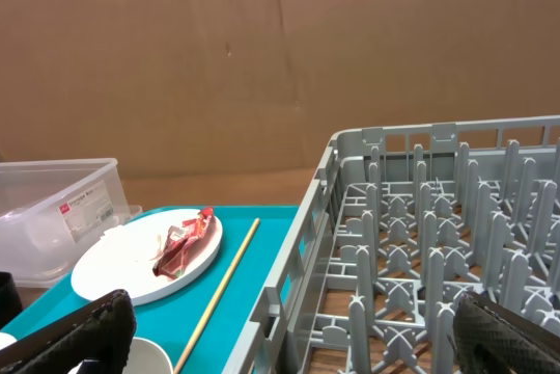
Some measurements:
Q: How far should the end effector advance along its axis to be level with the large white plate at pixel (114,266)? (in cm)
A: About 27.4 cm.
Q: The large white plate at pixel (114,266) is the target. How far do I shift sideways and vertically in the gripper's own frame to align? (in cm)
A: 23.1 cm left / 20.2 cm down.
